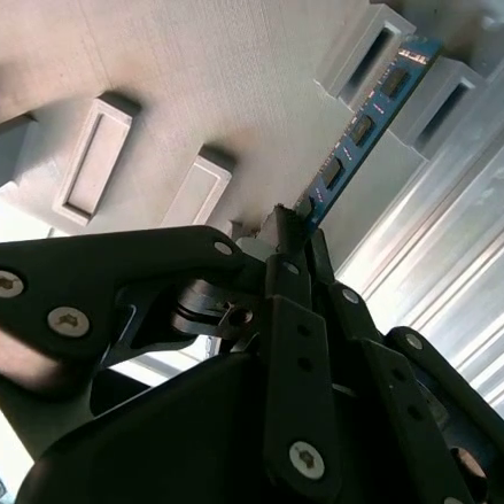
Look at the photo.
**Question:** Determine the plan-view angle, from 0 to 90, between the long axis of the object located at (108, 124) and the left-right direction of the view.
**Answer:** 60°.

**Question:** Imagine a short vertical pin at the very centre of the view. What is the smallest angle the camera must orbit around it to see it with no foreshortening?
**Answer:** 62°.

